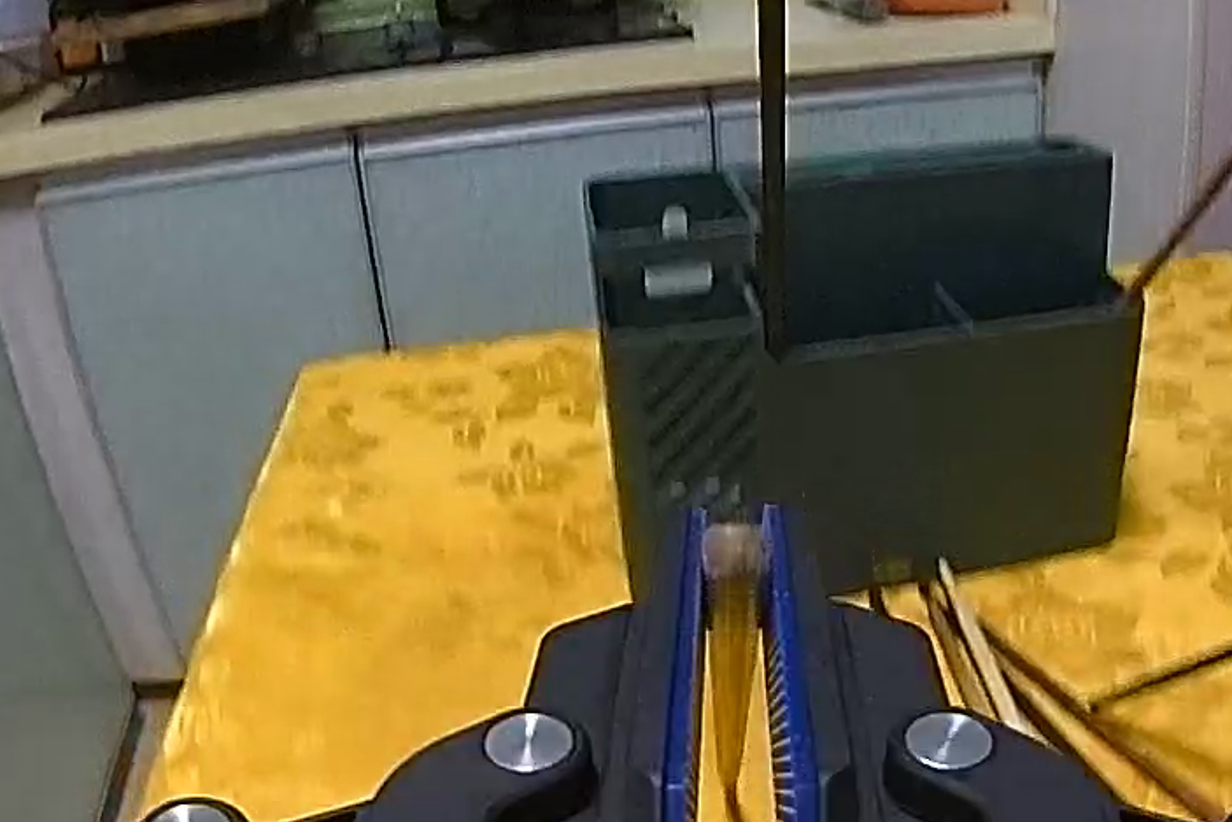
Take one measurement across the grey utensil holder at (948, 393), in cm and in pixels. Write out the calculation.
Actual size ≈ 16.9 cm
Edge pixels: (855, 157), (891, 580)
Size in the image = sqrt((891 - 855)^2 + (580 - 157)^2) = 425 px
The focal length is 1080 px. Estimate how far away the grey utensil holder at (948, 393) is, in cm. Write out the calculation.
Distance = focal length * actual size / size in the image = 1080 * 16.9 / 425 = 42.9 cm
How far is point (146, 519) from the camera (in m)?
1.125
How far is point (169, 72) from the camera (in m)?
1.154
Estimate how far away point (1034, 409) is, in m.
0.404
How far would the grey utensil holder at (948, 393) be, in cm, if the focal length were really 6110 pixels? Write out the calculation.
Distance = focal length * actual size / size in the image = 6110 * 16.9 / 425 = 243.0 cm
